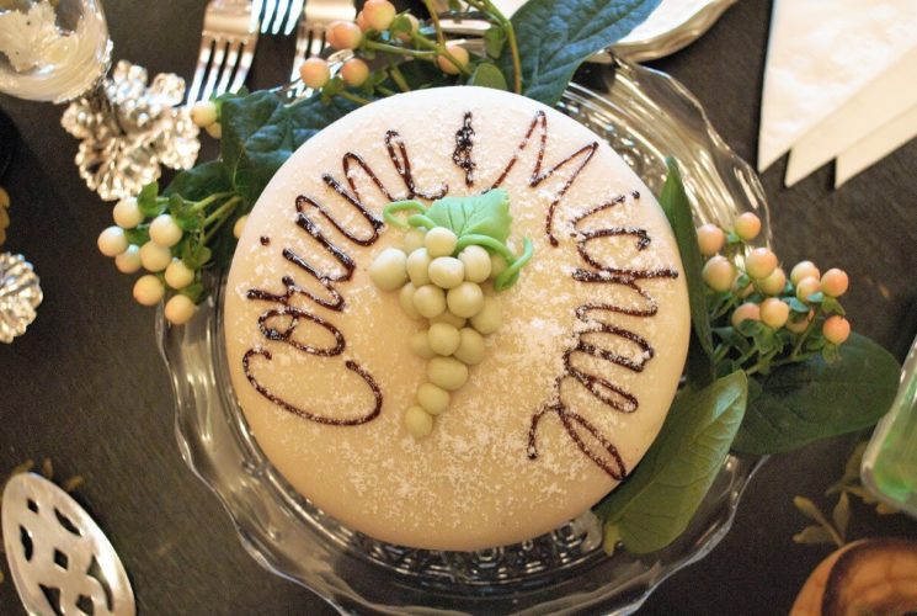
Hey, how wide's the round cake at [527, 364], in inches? 8.3 in
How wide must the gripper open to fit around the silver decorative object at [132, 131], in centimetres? 8.2 cm
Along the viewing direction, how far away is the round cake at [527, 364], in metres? 0.509 m
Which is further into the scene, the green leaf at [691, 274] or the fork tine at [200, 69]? The fork tine
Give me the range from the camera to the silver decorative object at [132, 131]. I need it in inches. 26.1 in
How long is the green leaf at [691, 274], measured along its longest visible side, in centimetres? 10.9 cm
